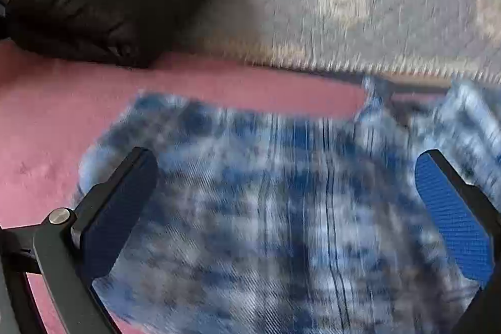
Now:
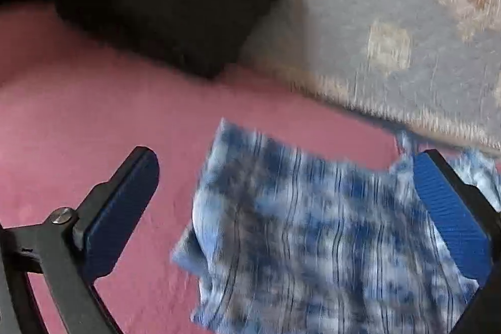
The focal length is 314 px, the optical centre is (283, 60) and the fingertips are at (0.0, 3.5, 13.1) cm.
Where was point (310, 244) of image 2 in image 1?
[226, 201]
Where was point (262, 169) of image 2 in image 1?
[175, 127]
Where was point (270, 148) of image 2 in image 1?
[191, 107]
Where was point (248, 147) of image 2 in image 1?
[161, 108]
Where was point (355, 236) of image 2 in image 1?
[289, 188]
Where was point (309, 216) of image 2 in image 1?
[225, 168]
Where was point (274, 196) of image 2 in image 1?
[185, 151]
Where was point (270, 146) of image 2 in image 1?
[191, 106]
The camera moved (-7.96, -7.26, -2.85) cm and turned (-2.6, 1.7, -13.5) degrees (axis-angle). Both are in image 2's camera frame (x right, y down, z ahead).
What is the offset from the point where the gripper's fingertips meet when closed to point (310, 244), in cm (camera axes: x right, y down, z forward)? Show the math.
Match in image 1: (226, 201)
Lens distortion: too large to triangulate
Estimated depth ≈ 21.2 cm
Right of the camera ≈ 2.1 cm
Down from the camera ≈ 14.2 cm
From the fingertips = (right, down, depth) - fingertips = (2.1, 14.2, 21.2) - (0.0, 3.5, 13.1) = (2.1, 10.7, 8.1) cm
Is that point where the fingertips would close? no
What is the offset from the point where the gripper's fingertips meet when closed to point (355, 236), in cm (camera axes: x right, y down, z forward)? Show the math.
Match in image 1: (289, 188)
Lens distortion: too large to triangulate
Estimated depth ≈ 22.7 cm
Right of the camera ≈ 6.0 cm
Down from the camera ≈ 14.7 cm
From the fingertips = (right, down, depth) - fingertips = (6.0, 14.7, 22.7) - (0.0, 3.5, 13.1) = (6.0, 11.2, 9.6) cm
Is that point where the fingertips would close? no
